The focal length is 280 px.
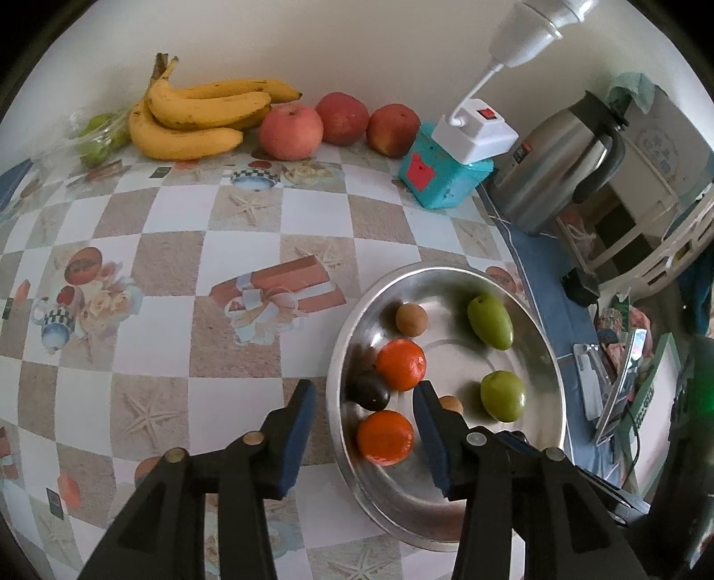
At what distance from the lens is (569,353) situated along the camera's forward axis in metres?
0.297

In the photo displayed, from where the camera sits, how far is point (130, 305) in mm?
157

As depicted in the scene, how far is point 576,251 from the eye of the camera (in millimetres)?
441

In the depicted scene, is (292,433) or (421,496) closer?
(292,433)

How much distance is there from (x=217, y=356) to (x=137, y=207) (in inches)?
7.13

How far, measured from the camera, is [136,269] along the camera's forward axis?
16.8cm

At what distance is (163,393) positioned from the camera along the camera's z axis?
0.146m

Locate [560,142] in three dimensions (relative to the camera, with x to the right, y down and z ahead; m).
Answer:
(0.289, -0.250, 0.260)

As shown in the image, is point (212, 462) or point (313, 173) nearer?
point (212, 462)

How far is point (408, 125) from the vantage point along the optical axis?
0.972 ft

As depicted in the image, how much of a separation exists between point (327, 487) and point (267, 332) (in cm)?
11.7

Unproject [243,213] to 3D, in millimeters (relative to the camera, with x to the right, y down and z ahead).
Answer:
(-107, -92, 221)

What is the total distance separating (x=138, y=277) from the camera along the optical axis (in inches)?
6.58

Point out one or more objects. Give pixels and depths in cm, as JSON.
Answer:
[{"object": "dark plum", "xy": [369, 391], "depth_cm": 16.9}]

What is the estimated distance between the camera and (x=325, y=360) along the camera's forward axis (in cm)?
19.4

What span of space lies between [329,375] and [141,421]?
0.138m

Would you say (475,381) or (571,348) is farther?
(571,348)

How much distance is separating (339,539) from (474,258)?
0.307 metres
